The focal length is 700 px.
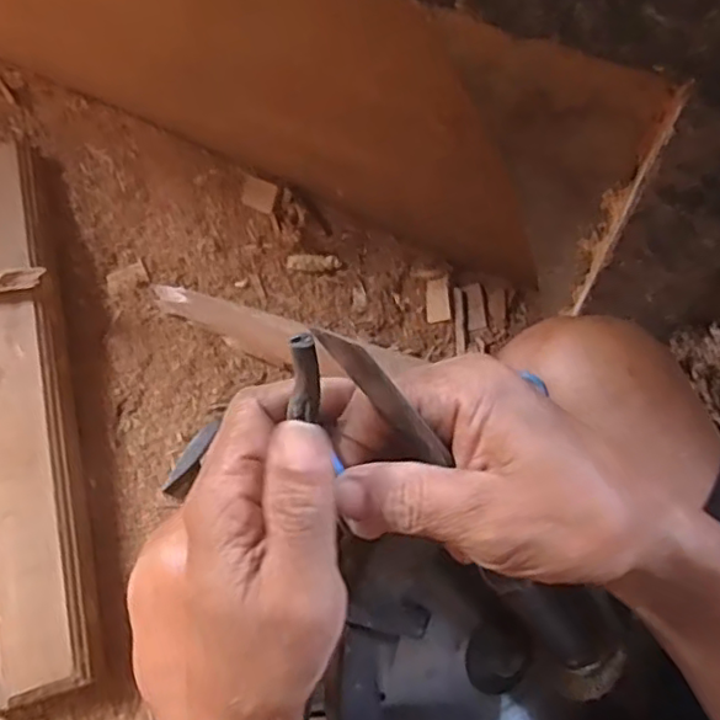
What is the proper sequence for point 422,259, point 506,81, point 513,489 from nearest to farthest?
point 513,489 < point 506,81 < point 422,259

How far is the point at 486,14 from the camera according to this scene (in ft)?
1.000

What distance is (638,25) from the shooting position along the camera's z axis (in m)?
0.278

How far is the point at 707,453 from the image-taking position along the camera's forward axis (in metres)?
0.431

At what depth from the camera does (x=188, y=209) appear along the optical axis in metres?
0.872

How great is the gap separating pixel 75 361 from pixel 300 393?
64.8 cm

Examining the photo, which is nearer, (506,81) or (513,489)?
(513,489)

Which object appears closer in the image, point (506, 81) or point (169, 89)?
point (506, 81)

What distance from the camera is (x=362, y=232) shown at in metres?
0.852

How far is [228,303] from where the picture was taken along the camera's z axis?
835 millimetres

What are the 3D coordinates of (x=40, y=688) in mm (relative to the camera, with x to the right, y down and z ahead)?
(-291, 292, 694)

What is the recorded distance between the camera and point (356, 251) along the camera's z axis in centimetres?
84.4

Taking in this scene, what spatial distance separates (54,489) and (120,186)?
1.240ft

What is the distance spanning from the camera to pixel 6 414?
76.7cm

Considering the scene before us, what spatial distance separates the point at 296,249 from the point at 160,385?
0.733 feet

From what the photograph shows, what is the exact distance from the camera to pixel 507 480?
25.8 cm

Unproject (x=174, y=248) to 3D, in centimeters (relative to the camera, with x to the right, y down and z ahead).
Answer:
(-22.9, -14.5, 87.1)

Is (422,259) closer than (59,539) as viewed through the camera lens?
No

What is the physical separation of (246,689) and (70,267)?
72.7 cm

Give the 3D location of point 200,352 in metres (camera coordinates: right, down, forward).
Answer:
(-0.187, -0.016, 0.842)

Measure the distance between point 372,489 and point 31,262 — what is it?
68.3 cm

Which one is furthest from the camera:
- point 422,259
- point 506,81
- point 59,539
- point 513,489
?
point 422,259

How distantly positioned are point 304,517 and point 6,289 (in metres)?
0.656
